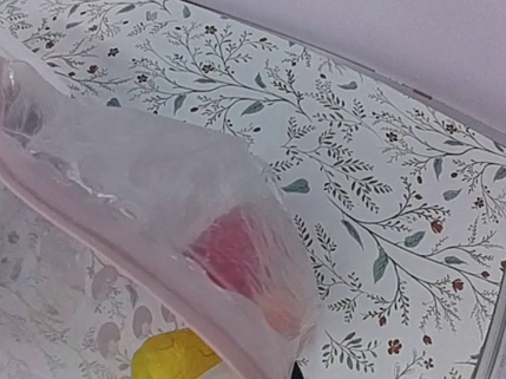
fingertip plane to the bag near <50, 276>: 224 mm
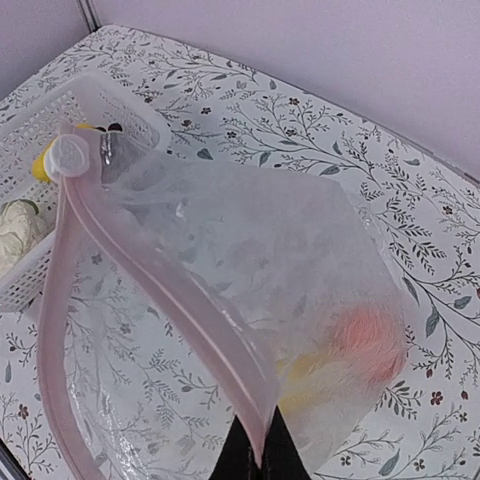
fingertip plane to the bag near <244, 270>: 261 mm
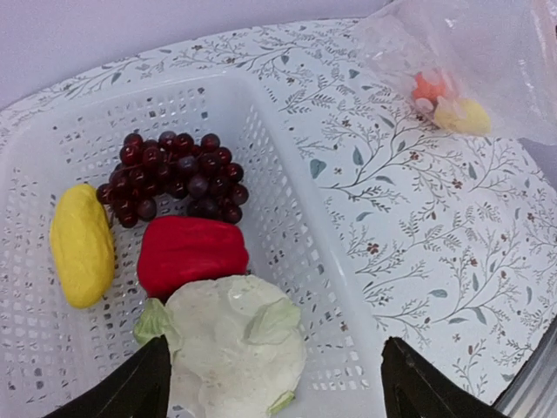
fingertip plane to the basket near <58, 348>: 56 mm
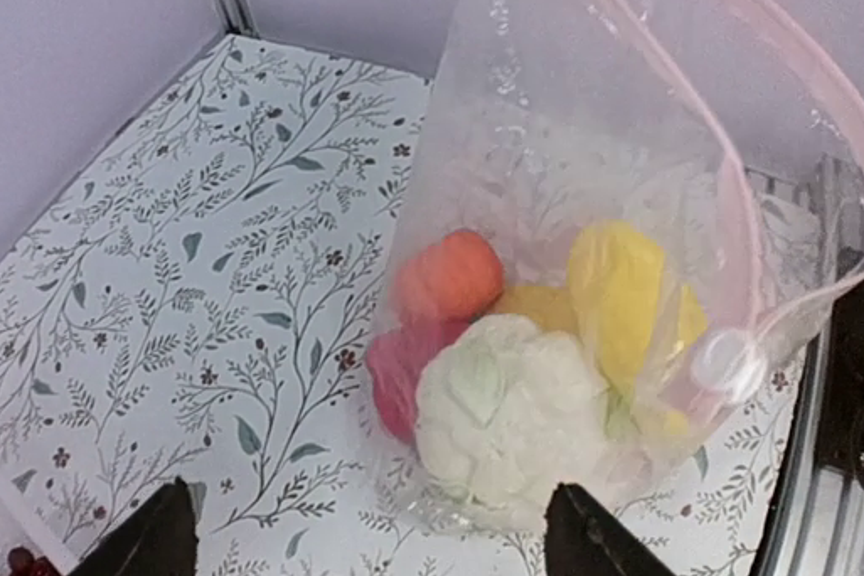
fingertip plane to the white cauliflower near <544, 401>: 130 mm
